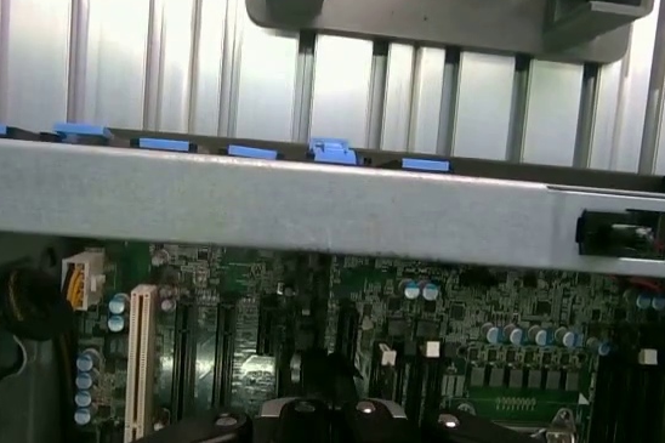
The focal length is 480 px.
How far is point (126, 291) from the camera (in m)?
0.238
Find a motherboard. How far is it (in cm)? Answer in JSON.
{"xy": [496, 344], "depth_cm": 25.1}
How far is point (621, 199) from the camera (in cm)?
9.5
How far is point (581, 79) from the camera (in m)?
0.267
